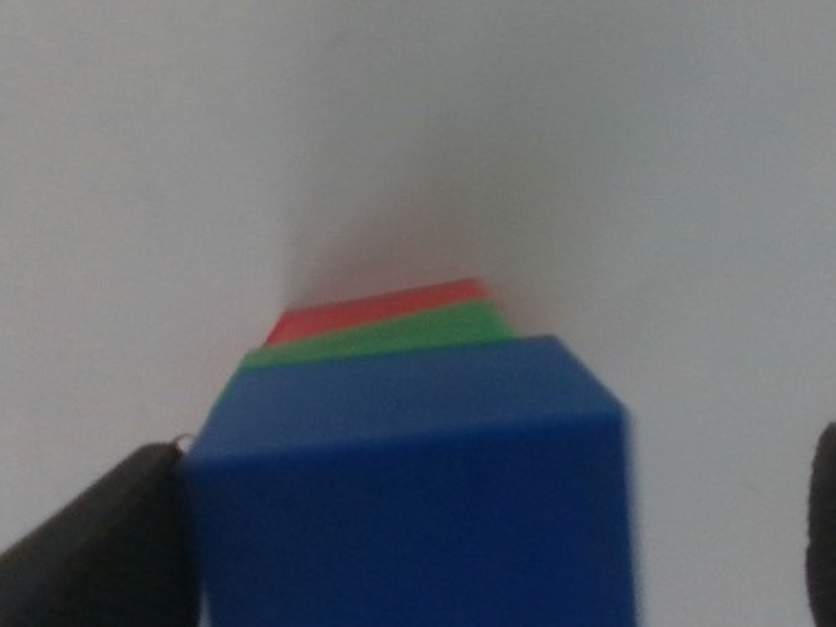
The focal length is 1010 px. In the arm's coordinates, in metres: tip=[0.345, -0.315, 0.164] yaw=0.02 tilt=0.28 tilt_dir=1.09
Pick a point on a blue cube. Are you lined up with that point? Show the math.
Blue cube: pixel (414, 505)
Going straight down, the gripper lands at: (493, 494)
Gap right in the image ~ -0.010 m
Gap up in the image ~ -0.001 m
Image right, in the arm's axes = (cos(yaw), sin(yaw)) = (cos(0.02), sin(0.02)) = (1.000, 0.020)
Image up, in the arm's axes = (-sin(yaw), cos(yaw)) = (-0.020, 1.000)
Move = gap right * image right + gap up * image up = -0.010 * (1.000, 0.020) + (-0.001) * (-0.020, 1.000) = (-0.010, -0.001) m
Goal = tip + move = (0.345, -0.315) + (-0.010, -0.001) = (0.335, -0.316) m
Distance to move = sqrt((-0.010)**2 + (-0.001)**2) = 0.010 m
Lined up (within 0.02 m)? 0.010 < 0.02, so yes
